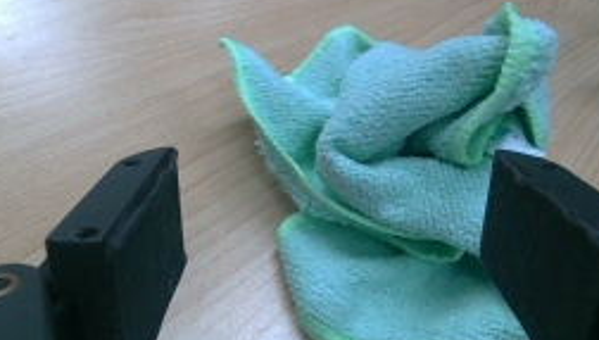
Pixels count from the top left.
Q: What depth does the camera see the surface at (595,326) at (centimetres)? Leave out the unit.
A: 7.2
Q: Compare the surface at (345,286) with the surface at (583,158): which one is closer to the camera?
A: surface at (345,286)
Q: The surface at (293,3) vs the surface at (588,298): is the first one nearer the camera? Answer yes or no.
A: no
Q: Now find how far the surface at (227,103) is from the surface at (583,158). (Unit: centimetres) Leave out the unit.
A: 17.0
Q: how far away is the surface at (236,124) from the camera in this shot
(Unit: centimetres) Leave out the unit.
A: 23.1
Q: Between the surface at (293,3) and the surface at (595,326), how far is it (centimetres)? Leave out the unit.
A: 26.7
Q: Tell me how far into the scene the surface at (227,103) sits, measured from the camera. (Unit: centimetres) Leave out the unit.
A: 24.0
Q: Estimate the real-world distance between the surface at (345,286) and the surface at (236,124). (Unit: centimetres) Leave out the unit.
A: 9.5
